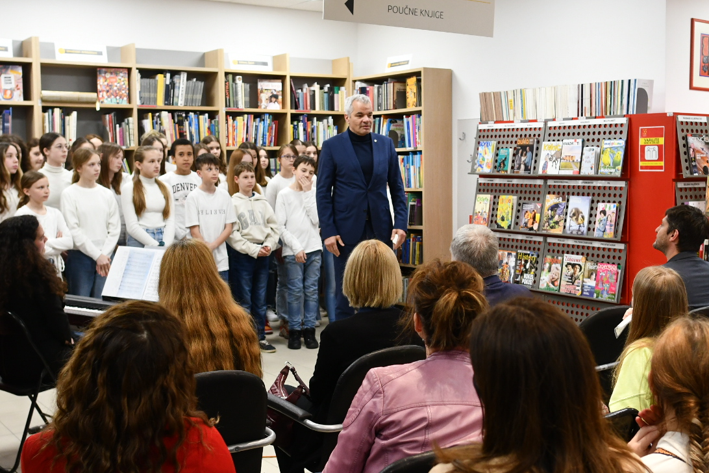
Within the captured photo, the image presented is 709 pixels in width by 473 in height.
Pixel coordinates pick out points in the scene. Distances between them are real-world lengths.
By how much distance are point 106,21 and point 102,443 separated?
7614 millimetres

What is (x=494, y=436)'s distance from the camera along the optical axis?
123 centimetres

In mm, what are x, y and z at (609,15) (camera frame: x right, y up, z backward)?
(2086, 1807, -6504)

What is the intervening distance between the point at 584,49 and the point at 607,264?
2.09 meters

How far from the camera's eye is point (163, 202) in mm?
6023

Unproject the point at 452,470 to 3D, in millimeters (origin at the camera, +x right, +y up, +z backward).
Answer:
(148, -354, -1219)

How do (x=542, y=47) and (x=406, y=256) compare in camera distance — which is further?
(x=406, y=256)

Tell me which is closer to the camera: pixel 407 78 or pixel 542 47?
pixel 542 47

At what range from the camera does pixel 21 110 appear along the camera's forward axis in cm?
803

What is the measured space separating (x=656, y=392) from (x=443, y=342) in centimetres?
57

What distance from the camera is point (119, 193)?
6074 mm

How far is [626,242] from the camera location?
564 cm

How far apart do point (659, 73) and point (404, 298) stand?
8.53 feet

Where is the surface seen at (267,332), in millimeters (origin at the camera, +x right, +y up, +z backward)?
(-737, -815, -6991)

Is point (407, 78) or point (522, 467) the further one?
point (407, 78)

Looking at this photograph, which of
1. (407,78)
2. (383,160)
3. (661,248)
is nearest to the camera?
(661,248)

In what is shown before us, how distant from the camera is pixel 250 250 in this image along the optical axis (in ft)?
20.3

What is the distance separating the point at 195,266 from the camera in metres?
2.82

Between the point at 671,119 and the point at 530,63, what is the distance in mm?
2225

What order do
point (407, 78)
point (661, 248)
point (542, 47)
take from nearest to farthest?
1. point (661, 248)
2. point (542, 47)
3. point (407, 78)

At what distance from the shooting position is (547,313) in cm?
125

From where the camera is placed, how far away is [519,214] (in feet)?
21.0

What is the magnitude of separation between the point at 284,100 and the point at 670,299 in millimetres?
6970
